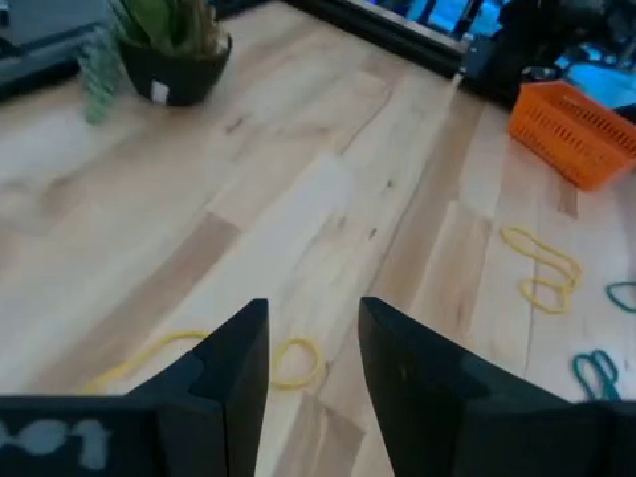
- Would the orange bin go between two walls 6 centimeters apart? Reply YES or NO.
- NO
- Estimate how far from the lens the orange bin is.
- approximately 47.7 centimeters
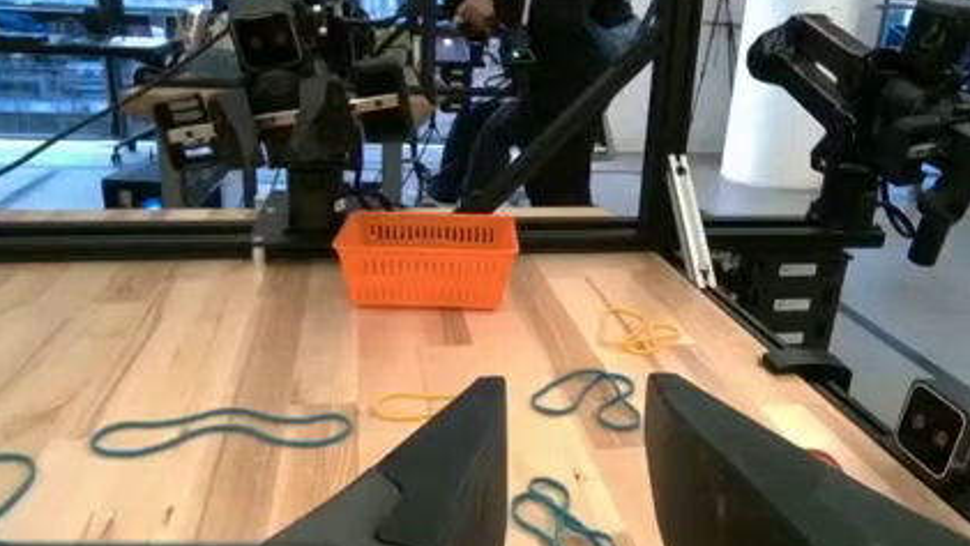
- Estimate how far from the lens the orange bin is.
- approximately 62.1 centimeters
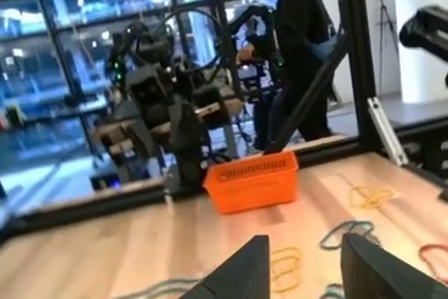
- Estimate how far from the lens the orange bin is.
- approximately 62.4 centimeters
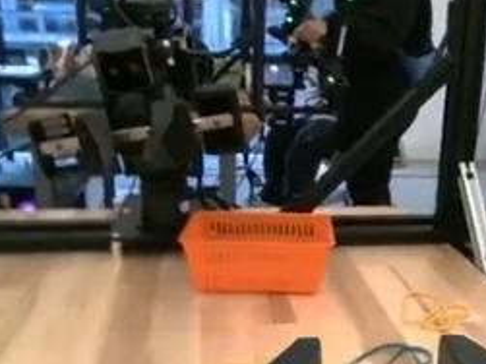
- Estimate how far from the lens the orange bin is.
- approximately 62.2 centimeters
